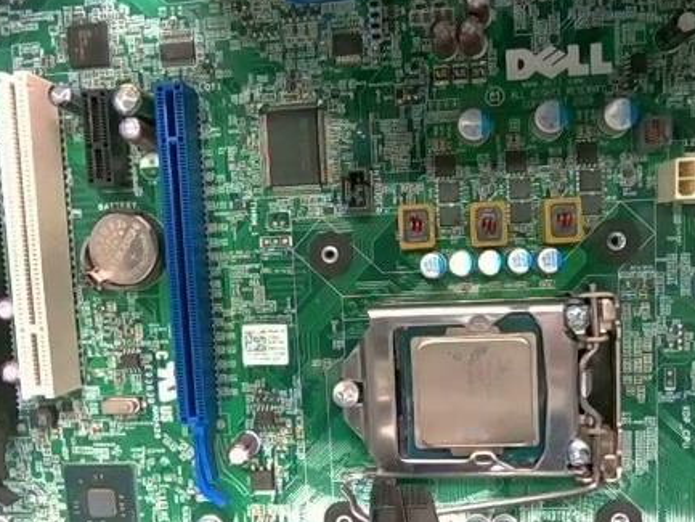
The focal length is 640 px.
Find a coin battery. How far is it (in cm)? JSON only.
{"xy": [122, 251], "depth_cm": 17.4}
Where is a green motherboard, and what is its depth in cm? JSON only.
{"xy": [666, 317], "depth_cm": 16.5}
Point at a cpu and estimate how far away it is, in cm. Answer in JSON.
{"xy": [467, 389], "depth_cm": 16.7}
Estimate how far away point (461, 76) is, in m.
0.165
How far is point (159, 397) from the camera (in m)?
0.182
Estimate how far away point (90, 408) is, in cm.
18.5
